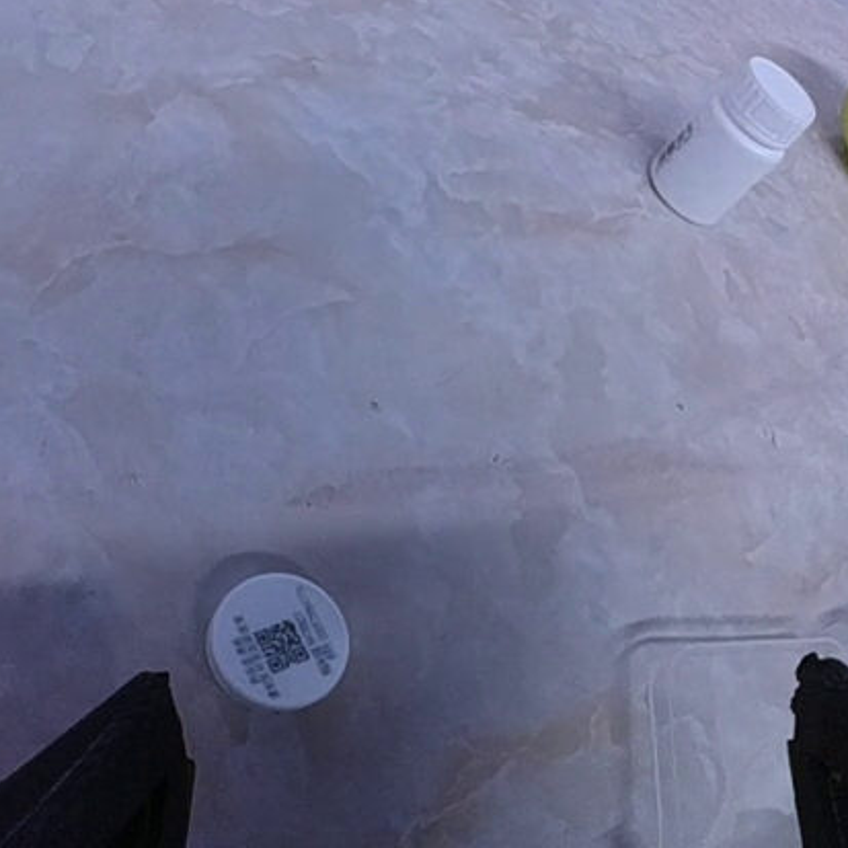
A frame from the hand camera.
Compared with the jaws, the round white bottle cap near (278, 633) is off to the left.
The lateral move that lines the hand up with the small white cap near (766, 99) is 9.0 centimetres to the right.
In the pointing direction, the distance still to close between the jaws and the small white cap near (766, 99) is 15.7 centimetres.
In the wrist camera image, pointing straight at the small white cap near (766, 99) requires the gripper to move up.
The gripper's remaining advance to be level with the round white bottle cap near (278, 633) is 2.4 centimetres.
